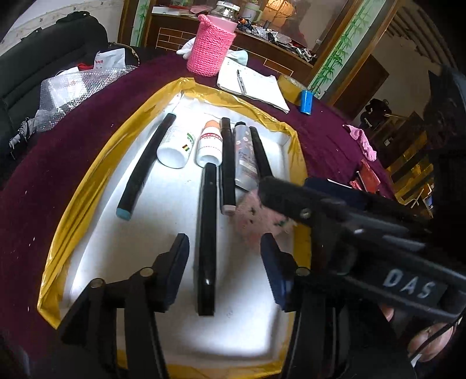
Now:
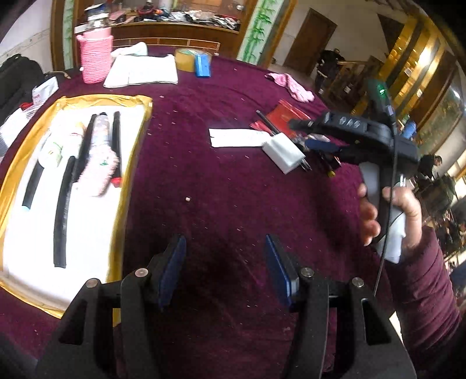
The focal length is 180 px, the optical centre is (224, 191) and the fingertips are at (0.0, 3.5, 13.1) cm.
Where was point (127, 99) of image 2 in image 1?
[272, 121]
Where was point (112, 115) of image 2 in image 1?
[248, 129]
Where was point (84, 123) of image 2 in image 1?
[217, 124]
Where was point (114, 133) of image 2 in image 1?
[255, 154]
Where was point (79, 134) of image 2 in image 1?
[219, 138]
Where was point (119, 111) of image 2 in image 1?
[256, 128]
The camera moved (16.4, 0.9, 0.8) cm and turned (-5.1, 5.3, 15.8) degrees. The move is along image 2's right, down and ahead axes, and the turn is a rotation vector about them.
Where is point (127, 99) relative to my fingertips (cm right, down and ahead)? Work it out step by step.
Same point in image 1: (272, 121)
Lens distortion: too large to triangulate
Estimated depth ≈ 22.2 cm
Right of the camera ≈ -14.9 cm
Down from the camera ≈ -14.2 cm
From the fingertips = (right, down, depth) - fingertips = (-14.9, -14.2, 22.2) - (0.0, 3.5, 13.1) = (-14.9, -17.7, 9.1) cm
Between the fingers? no
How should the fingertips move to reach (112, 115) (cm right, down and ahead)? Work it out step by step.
Same point in image 1: (248, 129)
Lens distortion: too large to triangulate
Estimated depth ≈ 22.6 cm
Right of the camera ≈ -17.8 cm
Down from the camera ≈ -12.0 cm
From the fingertips = (right, down, depth) - fingertips = (-17.8, -12.0, 22.6) - (0.0, 3.5, 13.1) = (-17.8, -15.5, 9.5) cm
Between the fingers? no
